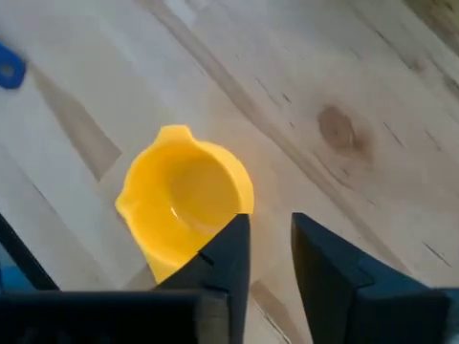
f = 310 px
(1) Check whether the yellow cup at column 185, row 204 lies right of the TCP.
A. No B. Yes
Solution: A
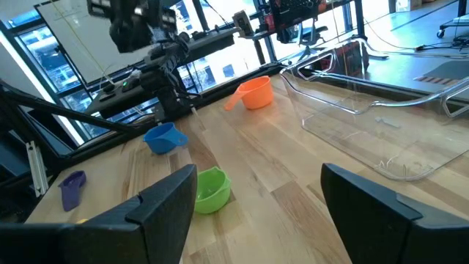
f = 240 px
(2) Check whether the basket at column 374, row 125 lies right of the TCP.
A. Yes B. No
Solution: A
